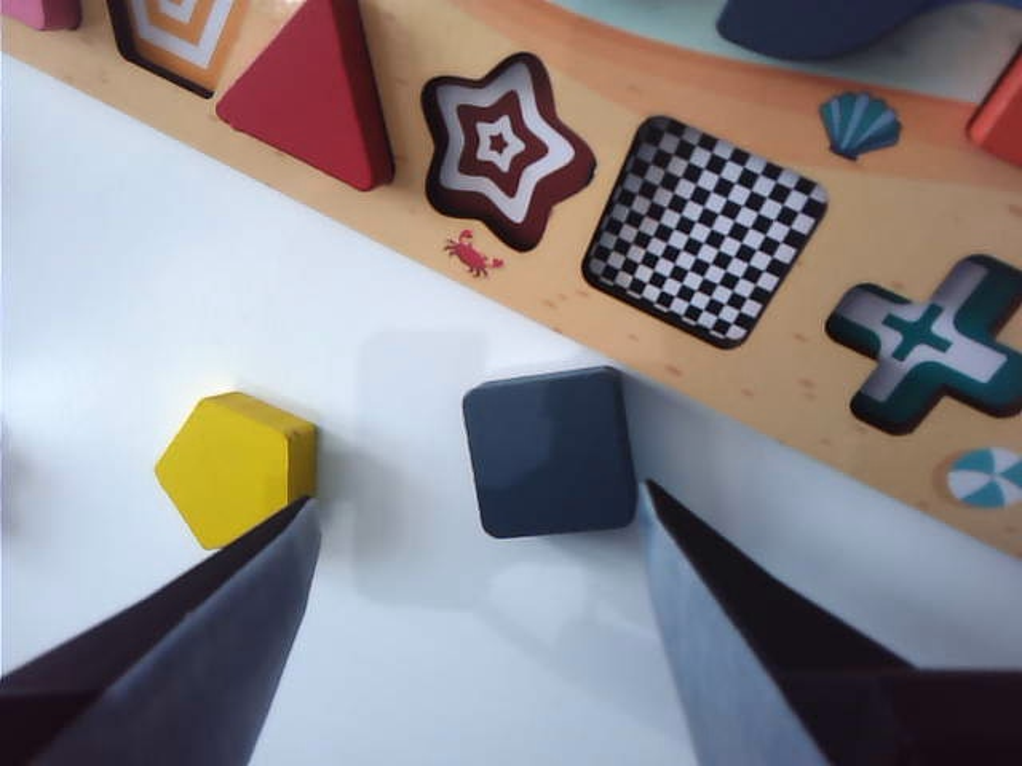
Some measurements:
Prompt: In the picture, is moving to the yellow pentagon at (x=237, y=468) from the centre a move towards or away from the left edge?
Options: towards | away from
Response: towards

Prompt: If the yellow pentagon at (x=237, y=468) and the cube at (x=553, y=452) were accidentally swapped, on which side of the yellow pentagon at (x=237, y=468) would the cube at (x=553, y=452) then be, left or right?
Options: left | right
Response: left

